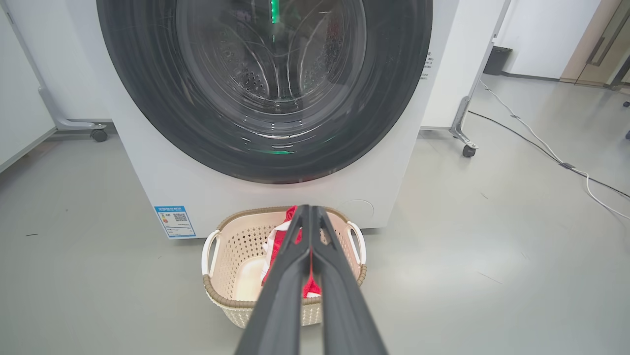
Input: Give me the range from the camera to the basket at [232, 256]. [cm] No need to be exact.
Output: I'd say 54 cm.
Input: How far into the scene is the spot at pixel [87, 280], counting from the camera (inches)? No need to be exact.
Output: It's 21 in away.
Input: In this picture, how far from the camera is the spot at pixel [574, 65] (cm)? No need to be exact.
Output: I'd say 278 cm.
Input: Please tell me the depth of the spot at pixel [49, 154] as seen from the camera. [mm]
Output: 929 mm or so.
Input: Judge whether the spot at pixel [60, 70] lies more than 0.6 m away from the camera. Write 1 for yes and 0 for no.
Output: 1
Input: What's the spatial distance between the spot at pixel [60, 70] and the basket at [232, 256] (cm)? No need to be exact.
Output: Just about 107 cm.
